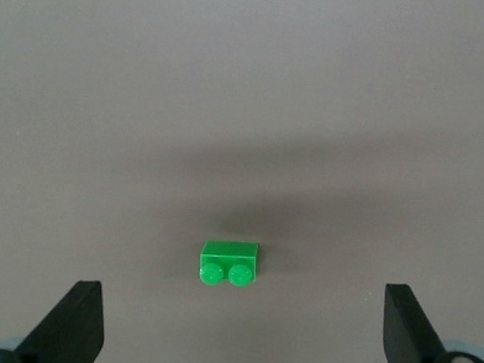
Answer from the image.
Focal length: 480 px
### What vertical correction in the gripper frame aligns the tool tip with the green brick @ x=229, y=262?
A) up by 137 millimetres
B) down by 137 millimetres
B

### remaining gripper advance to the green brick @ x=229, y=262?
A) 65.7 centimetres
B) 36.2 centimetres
B

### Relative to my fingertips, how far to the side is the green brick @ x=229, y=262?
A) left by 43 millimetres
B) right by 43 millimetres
A

